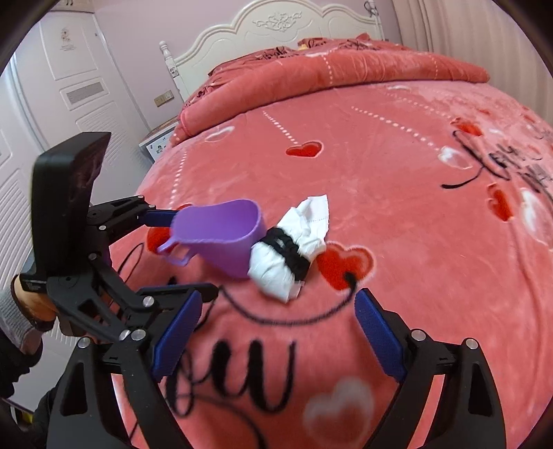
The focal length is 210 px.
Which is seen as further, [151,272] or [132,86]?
[132,86]

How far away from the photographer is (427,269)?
13.7 centimetres

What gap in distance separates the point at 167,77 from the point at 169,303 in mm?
1887

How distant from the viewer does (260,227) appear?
0.162 metres

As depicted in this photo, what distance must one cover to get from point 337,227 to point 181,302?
0.148m

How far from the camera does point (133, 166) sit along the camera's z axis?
1202 mm

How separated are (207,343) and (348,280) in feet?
0.406

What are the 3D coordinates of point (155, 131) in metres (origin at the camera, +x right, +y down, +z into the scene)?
(-0.947, -0.817, 1.349)

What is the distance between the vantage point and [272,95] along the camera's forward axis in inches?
21.21

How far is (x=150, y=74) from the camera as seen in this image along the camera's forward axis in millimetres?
1132

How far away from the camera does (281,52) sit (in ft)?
3.793

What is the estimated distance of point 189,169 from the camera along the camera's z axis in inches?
15.29

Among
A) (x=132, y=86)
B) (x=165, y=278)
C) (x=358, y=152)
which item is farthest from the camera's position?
(x=132, y=86)

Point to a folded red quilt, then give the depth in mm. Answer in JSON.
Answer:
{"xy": [328, 72], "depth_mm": 501}

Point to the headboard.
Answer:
(276, 24)

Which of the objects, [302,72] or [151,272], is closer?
[151,272]

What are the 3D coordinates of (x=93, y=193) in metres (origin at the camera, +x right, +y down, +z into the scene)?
(-0.937, -0.213, 0.787)

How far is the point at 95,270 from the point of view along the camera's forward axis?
0.336 ft

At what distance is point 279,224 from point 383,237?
9.3 cm

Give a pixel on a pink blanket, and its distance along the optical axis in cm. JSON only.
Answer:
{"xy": [397, 207], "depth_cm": 18.8}
